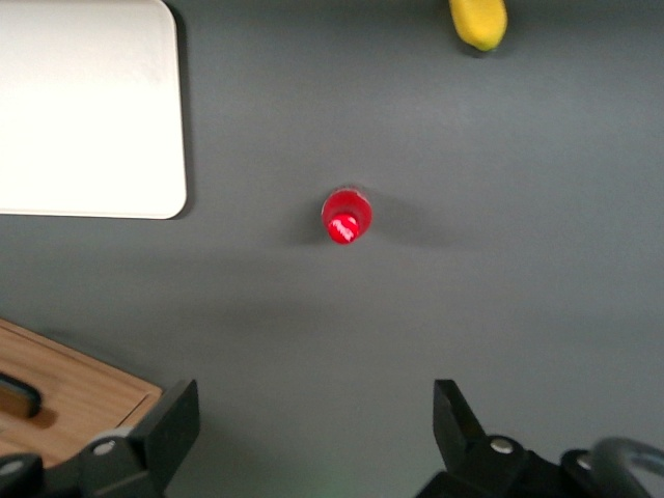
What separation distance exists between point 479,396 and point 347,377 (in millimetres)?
193

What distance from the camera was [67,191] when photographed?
0.534 metres

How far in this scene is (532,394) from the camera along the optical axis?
0.568 m

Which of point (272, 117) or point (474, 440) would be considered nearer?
point (474, 440)

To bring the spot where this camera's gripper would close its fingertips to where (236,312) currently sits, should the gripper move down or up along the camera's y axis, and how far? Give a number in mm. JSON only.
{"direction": "down", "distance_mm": 36}

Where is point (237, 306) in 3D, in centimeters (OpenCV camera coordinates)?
(-13.9, 8.0, 55.9)

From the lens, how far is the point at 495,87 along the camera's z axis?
0.478m

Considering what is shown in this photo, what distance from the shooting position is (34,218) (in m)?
0.545

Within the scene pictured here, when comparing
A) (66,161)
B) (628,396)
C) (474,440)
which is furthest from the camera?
(628,396)

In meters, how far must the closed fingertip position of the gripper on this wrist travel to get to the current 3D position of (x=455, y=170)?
0.412

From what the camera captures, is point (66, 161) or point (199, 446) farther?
point (199, 446)

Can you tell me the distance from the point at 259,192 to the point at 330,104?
0.468 feet

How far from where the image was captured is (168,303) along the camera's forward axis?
22.18 inches

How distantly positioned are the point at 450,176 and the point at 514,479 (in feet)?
1.499

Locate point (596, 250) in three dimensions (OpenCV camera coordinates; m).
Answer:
(0.338, 0.001, 0.517)

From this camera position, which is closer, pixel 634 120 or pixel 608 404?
pixel 634 120

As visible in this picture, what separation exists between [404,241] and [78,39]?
47.8cm

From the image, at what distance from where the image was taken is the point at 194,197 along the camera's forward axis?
0.527 meters

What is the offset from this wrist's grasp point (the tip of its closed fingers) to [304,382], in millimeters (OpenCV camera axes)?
(-37, 140, 426)

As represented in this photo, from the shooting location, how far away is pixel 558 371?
0.558 metres

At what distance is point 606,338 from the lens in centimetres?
54.4

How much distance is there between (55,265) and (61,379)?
15.7cm

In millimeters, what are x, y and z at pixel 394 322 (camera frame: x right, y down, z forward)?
(80, 100, 552)

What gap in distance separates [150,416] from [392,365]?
48.5cm

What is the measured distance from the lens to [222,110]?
500 millimetres

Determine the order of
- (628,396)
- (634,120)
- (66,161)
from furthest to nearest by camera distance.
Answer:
(628,396)
(66,161)
(634,120)

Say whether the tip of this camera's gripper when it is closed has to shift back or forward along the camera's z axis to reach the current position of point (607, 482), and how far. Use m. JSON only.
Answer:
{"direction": "back", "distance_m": 0.074}
